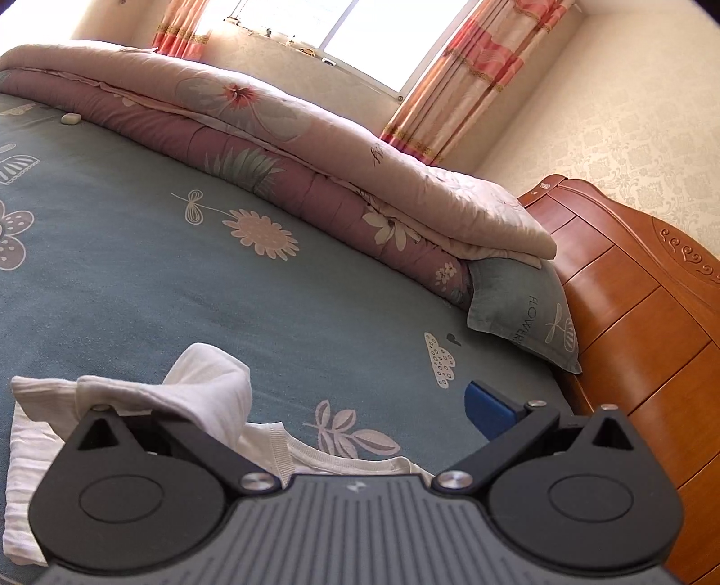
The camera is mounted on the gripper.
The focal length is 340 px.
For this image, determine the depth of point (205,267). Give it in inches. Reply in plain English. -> From the lens, point (205,267) is about 17 in away.
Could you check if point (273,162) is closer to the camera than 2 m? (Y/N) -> Y
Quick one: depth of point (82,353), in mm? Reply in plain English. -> The camera sees point (82,353) at a depth of 242 mm.
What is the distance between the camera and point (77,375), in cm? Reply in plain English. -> Point (77,375) has a depth from the camera of 23 cm.
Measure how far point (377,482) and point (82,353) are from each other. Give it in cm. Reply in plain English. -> distance from point (377,482) to point (82,353) is roughly 33 cm
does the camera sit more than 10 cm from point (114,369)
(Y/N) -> Y
